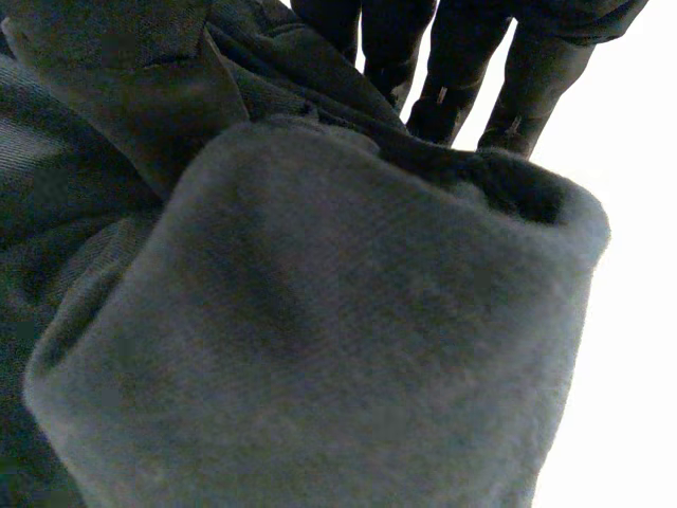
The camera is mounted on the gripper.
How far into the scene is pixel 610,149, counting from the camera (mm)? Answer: 588
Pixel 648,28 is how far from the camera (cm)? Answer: 62.3
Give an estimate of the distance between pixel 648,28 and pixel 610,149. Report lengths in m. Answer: 0.210
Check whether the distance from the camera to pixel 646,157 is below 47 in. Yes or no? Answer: Yes
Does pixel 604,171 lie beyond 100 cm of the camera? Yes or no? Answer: No
